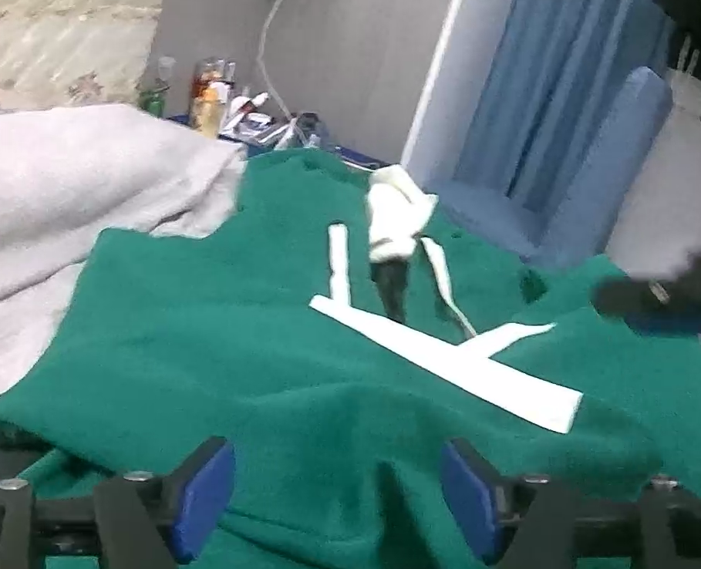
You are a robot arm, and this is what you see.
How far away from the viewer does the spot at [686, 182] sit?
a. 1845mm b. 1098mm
a
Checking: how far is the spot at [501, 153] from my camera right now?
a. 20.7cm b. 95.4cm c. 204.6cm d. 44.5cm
c
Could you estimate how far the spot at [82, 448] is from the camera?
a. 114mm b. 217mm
b
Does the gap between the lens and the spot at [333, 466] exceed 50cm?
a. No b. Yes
a
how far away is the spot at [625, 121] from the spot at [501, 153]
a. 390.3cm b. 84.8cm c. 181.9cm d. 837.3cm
b
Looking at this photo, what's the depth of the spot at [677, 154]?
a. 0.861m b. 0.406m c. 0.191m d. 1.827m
d
